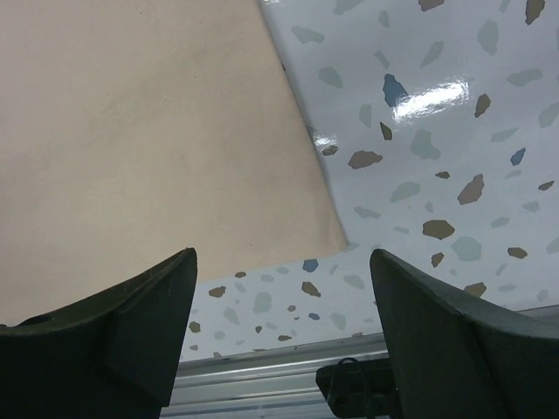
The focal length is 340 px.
Point x=68, y=29 or point x=132, y=371: which one is nearer the camera?
Answer:
point x=132, y=371
Point x=420, y=353 or point x=328, y=248: which one is nearer the camera?
Answer:
point x=420, y=353
Point x=469, y=288 or point x=61, y=329: which one is nearer the camera?
Answer:
point x=61, y=329
what depth is point x=68, y=23 at
Answer in m.
Answer:
0.20 m
How much is the distance from point x=328, y=248 to point x=68, y=29? Answer in m.
Answer:
0.22 m
Compute the norm of the vector from point x=469, y=288 to point x=132, y=371. Answer in m.
Answer:
0.25 m
